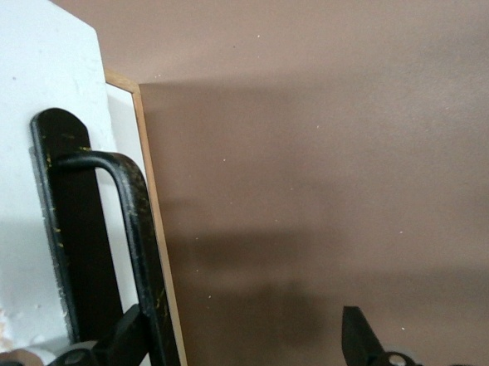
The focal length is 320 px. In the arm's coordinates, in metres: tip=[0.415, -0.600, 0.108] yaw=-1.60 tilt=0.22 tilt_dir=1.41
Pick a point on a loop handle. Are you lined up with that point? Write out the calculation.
Loop handle: pixel (137, 250)
Spot straight below the gripper: (285, 267)
Gap right in the image ≈ -0.035 m
Gap up in the image ≈ 0.046 m
Image right, in the arm's axes = (cos(yaw), sin(yaw)) = (cos(-1.60), sin(-1.60)) = (-0.029, -1.000)
Image up, in the arm's axes = (-sin(yaw), cos(yaw)) = (1.000, -0.029)
Move = gap right * image right + gap up * image up = -0.035 * (-0.029, -1.000) + 0.046 * (1.000, -0.029) = (0.047, 0.034) m
Target = tip + move = (0.415, -0.600) + (0.047, 0.034) = (0.462, -0.566) m
Distance to move = sqrt(0.047^2 + 0.034^2) = 0.058 m
Lined up (within 0.02 m)? 0.058 >= 0.02, so no
